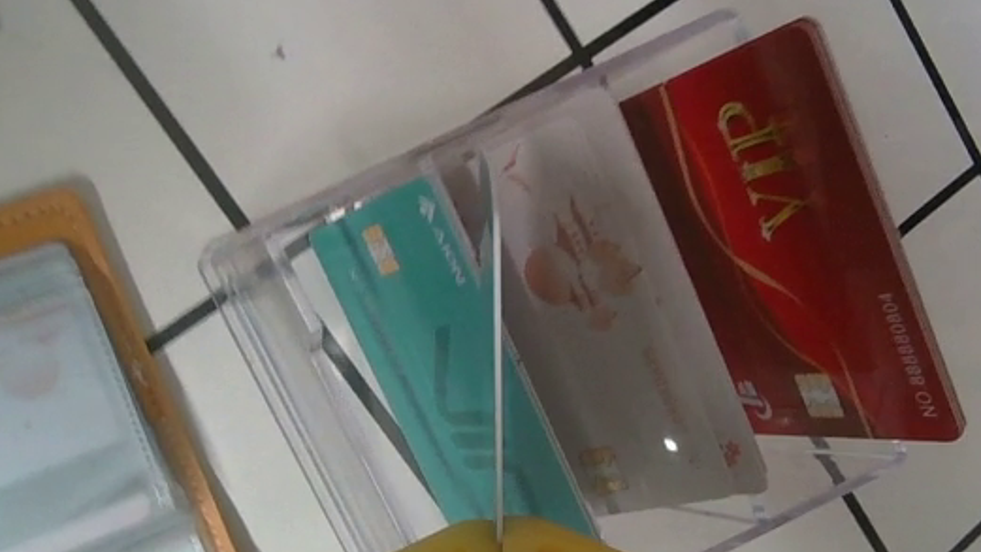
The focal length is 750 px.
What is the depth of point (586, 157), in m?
0.14
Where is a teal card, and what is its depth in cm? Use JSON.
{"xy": [418, 345], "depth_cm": 15.5}
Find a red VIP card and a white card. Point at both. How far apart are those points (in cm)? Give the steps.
Red VIP card: pixel (788, 223), depth: about 14.8 cm
White card: pixel (618, 336), depth: about 15.2 cm
Offset across the image: about 4.0 cm
Depth offset = 15.2 - 14.8 = 0.4 cm
Straight-line distance = sqrt(offset across the image^2 + depth offset^2) = sqrt(4.0^2 + 0.4^2) = 4.0 cm
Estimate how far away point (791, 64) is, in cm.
13.4
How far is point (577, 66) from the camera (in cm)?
20.2
